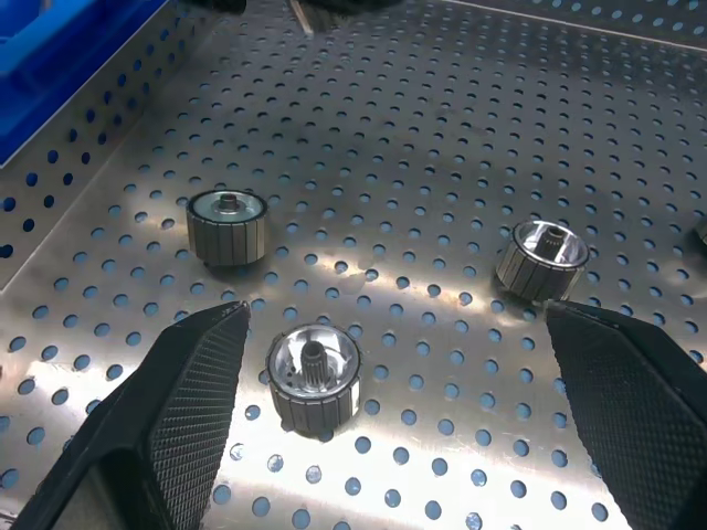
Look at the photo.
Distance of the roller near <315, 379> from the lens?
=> 17.2 cm
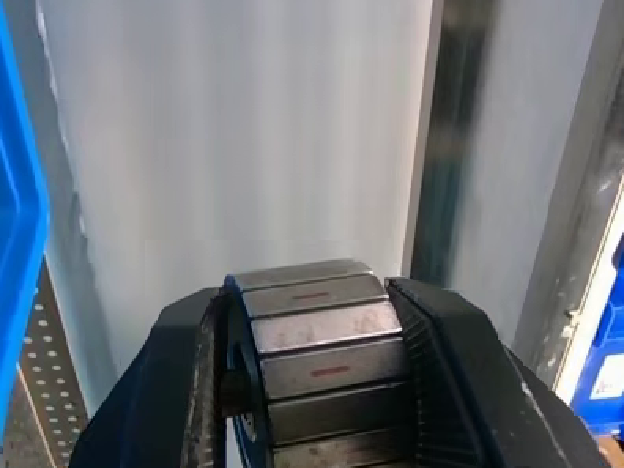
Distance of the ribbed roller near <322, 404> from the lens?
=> 8.5 cm
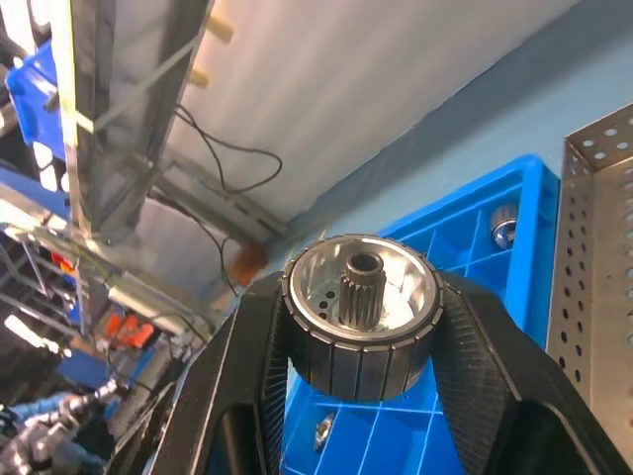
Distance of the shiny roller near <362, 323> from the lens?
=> 8.1 cm
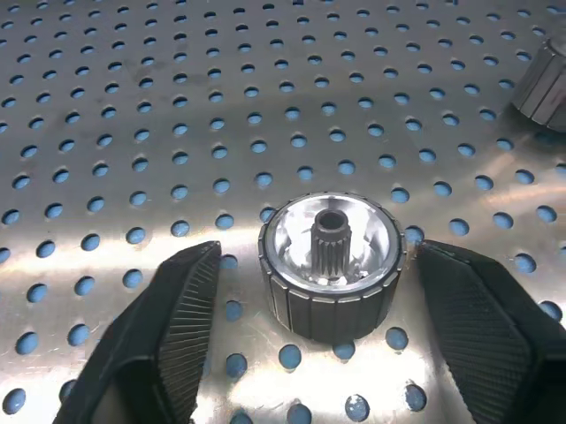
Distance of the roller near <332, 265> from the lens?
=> 8.8 cm
